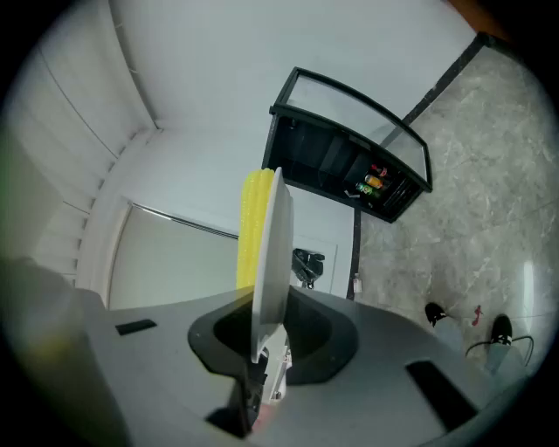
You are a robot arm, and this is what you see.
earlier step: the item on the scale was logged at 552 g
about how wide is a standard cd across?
a standard cd is about 12 cm across.
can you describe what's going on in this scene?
it's a tilted wide-angle view of a room with pale walls and a shiny grey floor. a gripper is in the foreground with a thin white piece and something yellow and ridged in front of it. farther back there's a black cabinet with its clear door open, and someone's dark shoes are on the floor.
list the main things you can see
gripper, thin white object, yellow ridged object, black cabinet, dark shoes
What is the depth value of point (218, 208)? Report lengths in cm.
106.1 cm.
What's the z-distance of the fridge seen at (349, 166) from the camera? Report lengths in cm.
88.3 cm.
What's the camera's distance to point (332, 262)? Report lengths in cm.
111.3 cm.
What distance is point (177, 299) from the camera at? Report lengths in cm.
100.3 cm.
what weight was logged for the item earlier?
552 g
